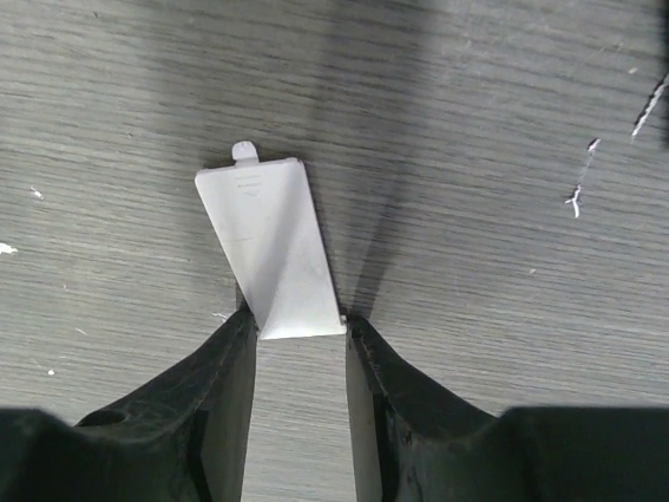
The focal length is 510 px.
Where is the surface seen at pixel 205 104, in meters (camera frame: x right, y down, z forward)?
(-0.025, -0.028, 0.099)

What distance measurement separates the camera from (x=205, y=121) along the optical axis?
10.2cm

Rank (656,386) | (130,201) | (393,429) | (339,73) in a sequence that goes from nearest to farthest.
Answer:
1. (393,429)
2. (339,73)
3. (130,201)
4. (656,386)

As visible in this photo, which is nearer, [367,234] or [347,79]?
[347,79]

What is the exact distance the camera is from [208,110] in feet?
0.328

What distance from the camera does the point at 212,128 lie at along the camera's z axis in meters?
0.103

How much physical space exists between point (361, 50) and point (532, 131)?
3.8 cm

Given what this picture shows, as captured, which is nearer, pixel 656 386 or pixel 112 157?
pixel 112 157

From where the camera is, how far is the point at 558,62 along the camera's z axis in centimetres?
9.3

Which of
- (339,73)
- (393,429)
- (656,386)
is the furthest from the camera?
(656,386)

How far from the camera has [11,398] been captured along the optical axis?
0.188 m

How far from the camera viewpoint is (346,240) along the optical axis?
0.410ft

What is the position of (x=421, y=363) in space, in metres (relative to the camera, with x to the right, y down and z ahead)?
(0.028, 0.036, 0.164)

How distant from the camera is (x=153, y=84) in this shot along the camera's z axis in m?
0.096

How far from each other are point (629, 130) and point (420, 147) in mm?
40

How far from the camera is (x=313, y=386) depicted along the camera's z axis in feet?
0.579

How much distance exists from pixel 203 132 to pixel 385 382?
0.061 meters

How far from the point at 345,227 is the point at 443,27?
0.162 ft

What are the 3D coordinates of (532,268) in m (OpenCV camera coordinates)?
(0.050, 0.005, 0.131)

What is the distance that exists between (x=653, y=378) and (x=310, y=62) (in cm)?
15.1

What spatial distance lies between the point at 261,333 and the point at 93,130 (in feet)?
0.240

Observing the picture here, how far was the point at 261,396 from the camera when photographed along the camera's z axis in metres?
0.182

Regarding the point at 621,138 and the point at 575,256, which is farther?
the point at 575,256
